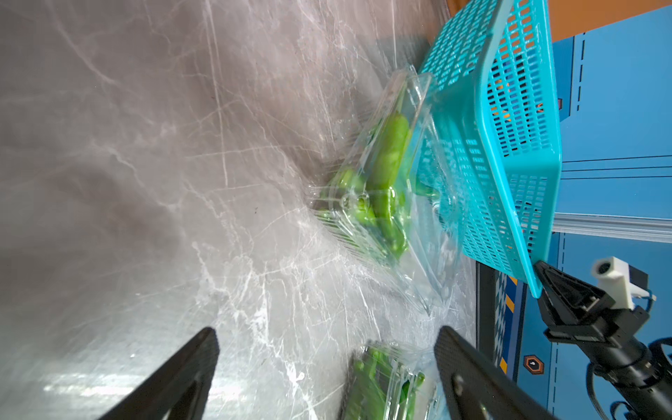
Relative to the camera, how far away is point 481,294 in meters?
0.59

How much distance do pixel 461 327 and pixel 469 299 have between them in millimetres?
68

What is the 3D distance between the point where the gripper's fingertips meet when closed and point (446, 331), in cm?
4.6

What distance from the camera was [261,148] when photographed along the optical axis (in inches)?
6.27

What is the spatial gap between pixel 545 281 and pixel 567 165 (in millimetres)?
400

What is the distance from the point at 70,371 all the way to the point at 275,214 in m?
0.12

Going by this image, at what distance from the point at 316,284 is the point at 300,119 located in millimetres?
127

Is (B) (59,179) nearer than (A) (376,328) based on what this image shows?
Yes

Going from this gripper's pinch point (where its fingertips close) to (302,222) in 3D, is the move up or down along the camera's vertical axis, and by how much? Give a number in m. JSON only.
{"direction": "up", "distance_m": 0.039}

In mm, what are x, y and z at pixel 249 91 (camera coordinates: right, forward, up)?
(-51, 152, 69)

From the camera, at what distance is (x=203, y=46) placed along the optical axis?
5.19 inches

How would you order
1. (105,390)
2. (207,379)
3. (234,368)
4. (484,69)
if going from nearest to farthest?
(207,379) < (105,390) < (234,368) < (484,69)

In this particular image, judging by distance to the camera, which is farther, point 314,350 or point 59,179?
point 314,350

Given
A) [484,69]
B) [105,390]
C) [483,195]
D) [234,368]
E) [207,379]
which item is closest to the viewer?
[207,379]

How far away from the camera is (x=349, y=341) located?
237 millimetres

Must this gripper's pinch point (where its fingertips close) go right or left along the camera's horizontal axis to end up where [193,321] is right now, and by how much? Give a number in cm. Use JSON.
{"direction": "left", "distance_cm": 7.8}

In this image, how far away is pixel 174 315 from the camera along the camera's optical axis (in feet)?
0.42

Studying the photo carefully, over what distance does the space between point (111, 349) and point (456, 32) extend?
0.40 m

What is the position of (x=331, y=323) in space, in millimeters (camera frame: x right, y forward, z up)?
(2, 216, -101)

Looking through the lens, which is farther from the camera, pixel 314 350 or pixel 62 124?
pixel 314 350

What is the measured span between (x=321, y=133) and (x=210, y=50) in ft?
0.30

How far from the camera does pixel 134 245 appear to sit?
11.5 cm

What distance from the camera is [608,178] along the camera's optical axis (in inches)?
21.95

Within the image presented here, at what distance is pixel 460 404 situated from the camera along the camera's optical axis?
83 millimetres

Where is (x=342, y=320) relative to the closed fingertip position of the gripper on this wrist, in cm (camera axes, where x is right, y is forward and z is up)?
(1.3, 13.2, -5.2)

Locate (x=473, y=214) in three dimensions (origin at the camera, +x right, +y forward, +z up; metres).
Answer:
(0.182, 0.296, -0.009)

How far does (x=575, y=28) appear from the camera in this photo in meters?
0.36
